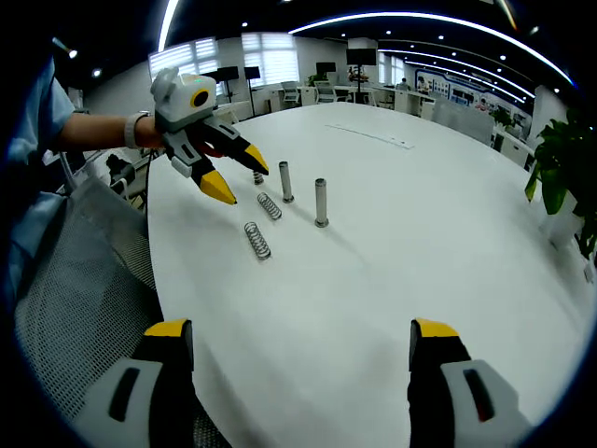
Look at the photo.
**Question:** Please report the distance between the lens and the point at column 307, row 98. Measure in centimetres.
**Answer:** About 324.3cm from the camera.

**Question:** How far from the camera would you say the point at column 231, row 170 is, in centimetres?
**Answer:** Close to 39.1cm.

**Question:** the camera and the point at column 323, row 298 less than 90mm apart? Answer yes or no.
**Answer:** no

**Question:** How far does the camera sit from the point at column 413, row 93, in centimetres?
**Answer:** Looks like 324.6cm.

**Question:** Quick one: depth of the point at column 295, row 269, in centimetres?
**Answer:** Maybe 20.0cm.

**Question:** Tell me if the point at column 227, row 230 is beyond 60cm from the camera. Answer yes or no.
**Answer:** no

